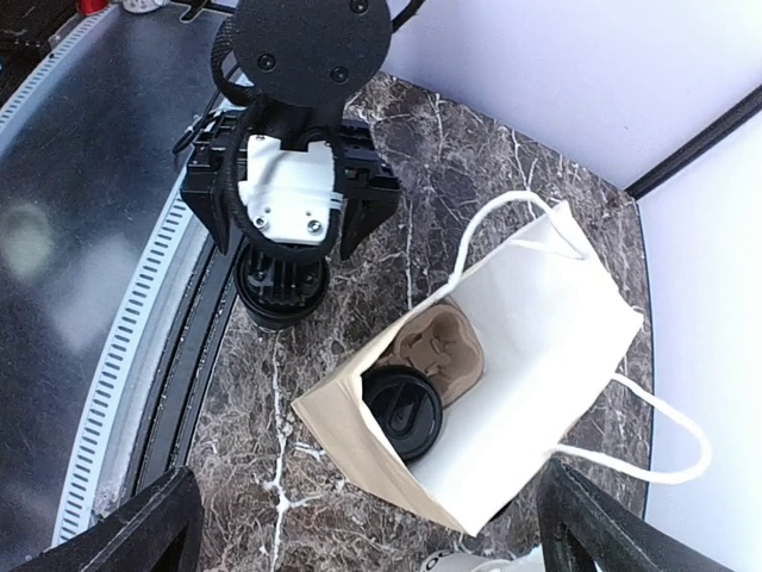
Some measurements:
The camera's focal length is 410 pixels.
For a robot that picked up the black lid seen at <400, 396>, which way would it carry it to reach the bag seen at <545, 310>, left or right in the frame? right
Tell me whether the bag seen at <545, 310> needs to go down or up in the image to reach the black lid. down
